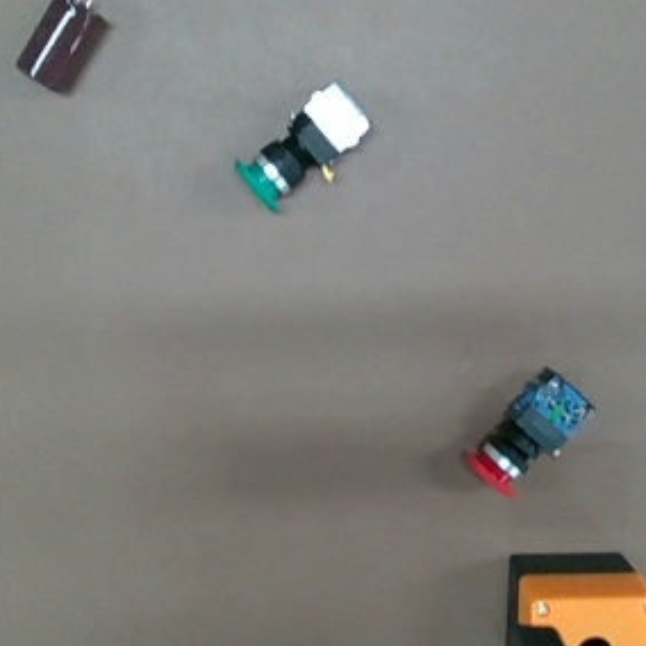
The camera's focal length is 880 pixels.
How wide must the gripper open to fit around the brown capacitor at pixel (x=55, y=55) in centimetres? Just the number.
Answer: 3.2
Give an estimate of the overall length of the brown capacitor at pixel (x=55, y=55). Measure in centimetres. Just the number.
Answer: 5.4
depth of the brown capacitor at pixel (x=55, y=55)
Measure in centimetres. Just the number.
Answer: 49.7
